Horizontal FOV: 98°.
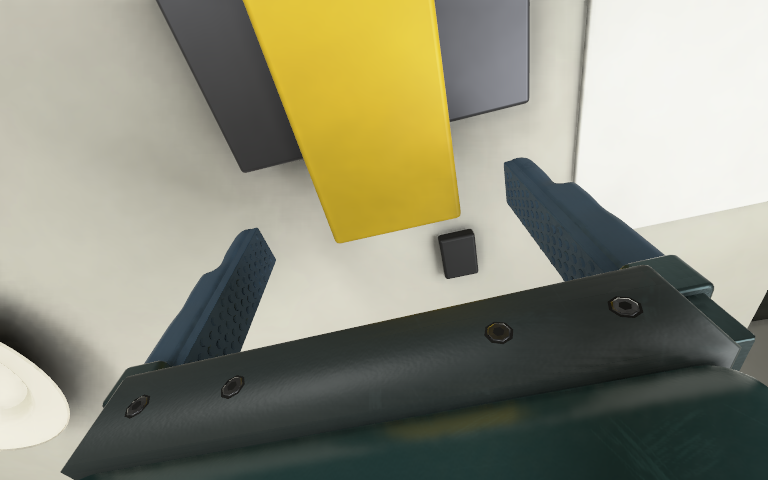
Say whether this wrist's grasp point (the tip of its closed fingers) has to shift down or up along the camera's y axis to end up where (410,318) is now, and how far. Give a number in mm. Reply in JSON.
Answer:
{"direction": "down", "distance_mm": 27}

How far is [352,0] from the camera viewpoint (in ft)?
0.29

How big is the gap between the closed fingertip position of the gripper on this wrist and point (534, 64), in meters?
0.10

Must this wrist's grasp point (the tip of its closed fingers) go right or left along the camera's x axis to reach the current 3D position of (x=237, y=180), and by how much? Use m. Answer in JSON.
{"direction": "left", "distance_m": 0.079}

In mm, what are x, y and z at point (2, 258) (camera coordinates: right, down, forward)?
(-236, 11, 207)

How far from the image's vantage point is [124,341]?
0.25 metres

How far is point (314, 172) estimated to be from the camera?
11.5cm

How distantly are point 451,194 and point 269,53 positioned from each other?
7.2 cm

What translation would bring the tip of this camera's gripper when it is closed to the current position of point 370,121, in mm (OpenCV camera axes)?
(-3, -26, -46)

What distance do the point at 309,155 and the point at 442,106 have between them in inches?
1.79

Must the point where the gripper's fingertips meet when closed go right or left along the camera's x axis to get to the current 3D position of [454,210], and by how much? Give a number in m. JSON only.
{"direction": "right", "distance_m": 0.028}

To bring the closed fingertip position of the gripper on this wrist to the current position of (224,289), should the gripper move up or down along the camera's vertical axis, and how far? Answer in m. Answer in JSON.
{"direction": "down", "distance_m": 0.029}

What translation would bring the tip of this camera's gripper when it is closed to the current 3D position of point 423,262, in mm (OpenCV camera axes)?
(27, 26, 69)

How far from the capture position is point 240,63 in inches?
5.06

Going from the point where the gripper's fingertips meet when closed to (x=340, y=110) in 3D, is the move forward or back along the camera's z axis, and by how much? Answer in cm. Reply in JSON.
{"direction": "back", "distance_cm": 4.8}

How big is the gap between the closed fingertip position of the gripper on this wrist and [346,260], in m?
0.07

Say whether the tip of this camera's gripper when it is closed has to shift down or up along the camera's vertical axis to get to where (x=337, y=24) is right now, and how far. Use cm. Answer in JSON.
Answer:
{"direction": "up", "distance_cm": 4.7}

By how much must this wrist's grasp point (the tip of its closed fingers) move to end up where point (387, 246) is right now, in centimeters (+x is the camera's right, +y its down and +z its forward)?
(0.4, 1.6, 6.1)

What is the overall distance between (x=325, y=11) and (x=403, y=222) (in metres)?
0.07

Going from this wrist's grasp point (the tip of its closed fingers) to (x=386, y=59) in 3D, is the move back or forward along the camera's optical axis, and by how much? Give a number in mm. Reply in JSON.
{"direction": "back", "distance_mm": 55}
